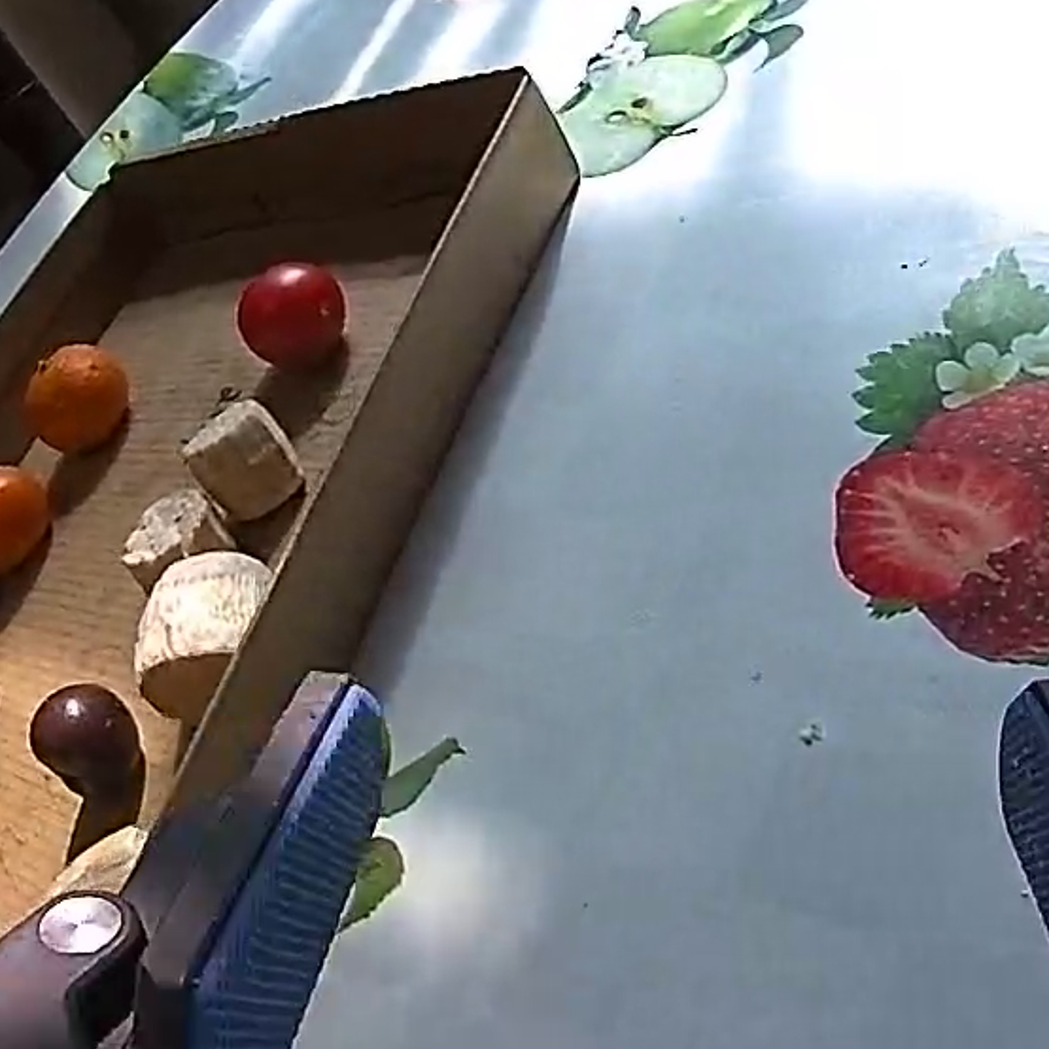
Does sliding the shallow cardboard tray at 131,282 across to the printed strawberry at 917,520 bring it closer to the camera or take it farther from the camera?
Closer

Compared with the shallow cardboard tray at 131,282, which side is the printed strawberry at 917,520 on in the image, left or right?
Right

Is the printed strawberry at 917,520 too wide for a parallel gripper with a 8.4 centimeters stroke? True or false?
False

Vertically in the frame, which direction is the shallow cardboard tray at 131,282 from the printed strawberry at 917,520: down or up?
Up

